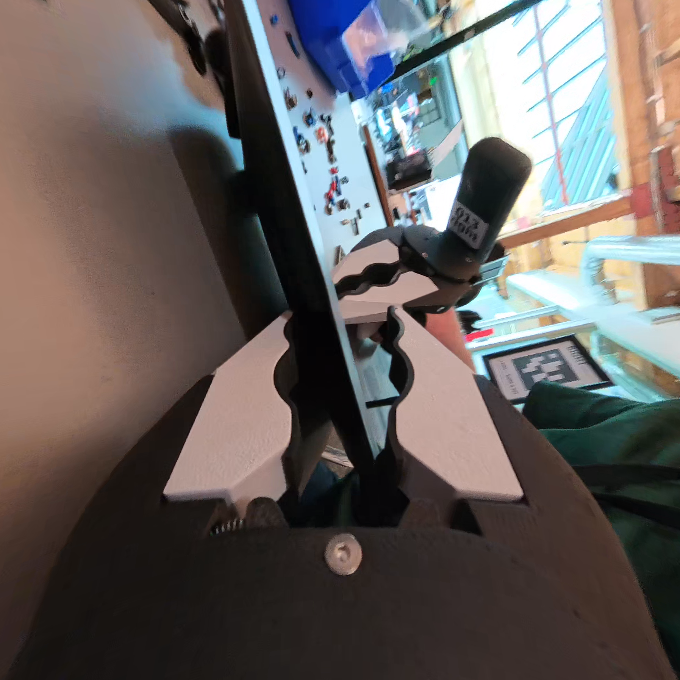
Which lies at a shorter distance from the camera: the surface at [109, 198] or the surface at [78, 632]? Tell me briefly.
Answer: The closer one is the surface at [78, 632].
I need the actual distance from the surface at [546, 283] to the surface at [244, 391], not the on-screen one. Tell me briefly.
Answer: The distance is about 594.3 cm.
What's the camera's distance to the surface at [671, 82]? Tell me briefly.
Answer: 290.2 cm from the camera.
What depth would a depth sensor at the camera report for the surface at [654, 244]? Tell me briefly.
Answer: I'd say 271.6 cm.
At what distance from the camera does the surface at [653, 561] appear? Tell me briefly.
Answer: I'd estimate 18.4 cm.
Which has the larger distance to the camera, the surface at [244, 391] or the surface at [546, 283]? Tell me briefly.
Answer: The surface at [546, 283].
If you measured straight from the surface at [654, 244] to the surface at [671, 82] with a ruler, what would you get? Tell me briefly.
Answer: About 166.7 cm.
